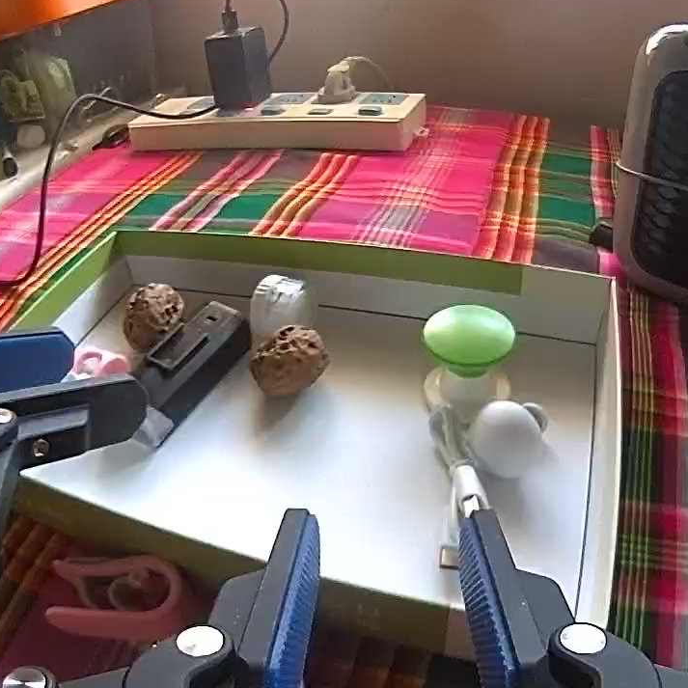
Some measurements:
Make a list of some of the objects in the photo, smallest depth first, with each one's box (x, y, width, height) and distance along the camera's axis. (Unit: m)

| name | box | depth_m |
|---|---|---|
| pink plastic clip | [45, 555, 161, 90] | 0.156 |
| white ball | [467, 400, 78, 79] | 0.185 |
| white shallow box | [15, 231, 606, 423] | 0.210 |
| white power strip | [130, 92, 297, 60] | 0.402 |

